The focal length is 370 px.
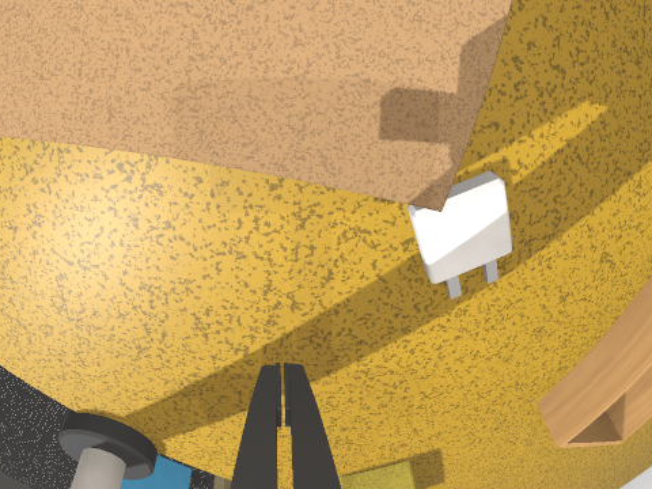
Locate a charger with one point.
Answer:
(465, 231)

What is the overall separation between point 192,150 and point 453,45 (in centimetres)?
8.0

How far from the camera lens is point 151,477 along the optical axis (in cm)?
172.5

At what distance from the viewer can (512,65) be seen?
137mm

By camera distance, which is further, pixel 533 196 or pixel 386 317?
pixel 386 317

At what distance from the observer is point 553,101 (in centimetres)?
14.6

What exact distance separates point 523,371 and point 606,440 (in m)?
0.169

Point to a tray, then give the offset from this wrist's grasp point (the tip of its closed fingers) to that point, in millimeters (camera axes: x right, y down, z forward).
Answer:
[643, 344], offset (258, 31, 89)

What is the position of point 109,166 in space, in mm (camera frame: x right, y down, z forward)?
(-94, -35, 142)

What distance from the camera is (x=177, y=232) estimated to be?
16.3 cm

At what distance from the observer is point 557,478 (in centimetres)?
45.0

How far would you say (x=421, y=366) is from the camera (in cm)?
22.9

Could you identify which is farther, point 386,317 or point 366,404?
point 366,404

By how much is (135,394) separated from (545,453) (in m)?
0.459

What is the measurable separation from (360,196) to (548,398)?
0.264 meters

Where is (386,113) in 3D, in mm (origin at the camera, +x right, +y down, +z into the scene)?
(17, -37, 100)

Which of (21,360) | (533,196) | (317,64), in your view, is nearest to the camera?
(317,64)

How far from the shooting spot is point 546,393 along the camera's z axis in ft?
0.908

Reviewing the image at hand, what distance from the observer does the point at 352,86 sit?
0.313ft
